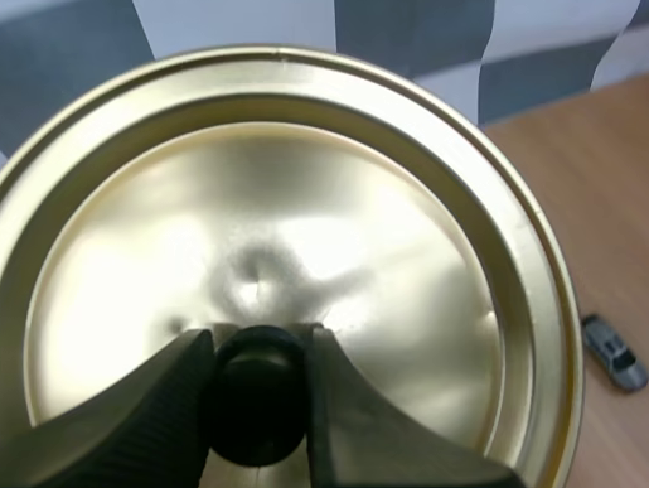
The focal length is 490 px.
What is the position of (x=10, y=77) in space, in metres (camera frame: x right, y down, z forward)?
(-0.237, -0.126, 0.356)

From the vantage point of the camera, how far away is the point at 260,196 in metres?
0.149

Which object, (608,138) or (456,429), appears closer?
(456,429)

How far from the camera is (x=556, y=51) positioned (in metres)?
0.512

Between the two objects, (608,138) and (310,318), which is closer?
(310,318)

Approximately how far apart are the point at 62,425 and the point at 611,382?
1.492 feet

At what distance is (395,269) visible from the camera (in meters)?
0.150

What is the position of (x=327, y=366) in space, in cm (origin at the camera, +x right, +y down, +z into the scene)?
(0.0, 2.4, 9.8)

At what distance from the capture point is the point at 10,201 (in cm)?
14.0

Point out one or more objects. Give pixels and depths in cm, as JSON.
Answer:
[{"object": "lid", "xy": [277, 211], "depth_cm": 14.9}]

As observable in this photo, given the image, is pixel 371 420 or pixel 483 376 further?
pixel 483 376

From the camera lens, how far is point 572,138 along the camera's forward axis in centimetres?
56.8

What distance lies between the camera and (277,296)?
14.7 cm

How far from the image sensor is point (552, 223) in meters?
0.509

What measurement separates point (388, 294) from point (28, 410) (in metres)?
0.112

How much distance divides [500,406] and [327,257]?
0.067 m

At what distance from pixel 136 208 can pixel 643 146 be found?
1.945ft

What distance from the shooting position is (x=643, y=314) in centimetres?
45.4
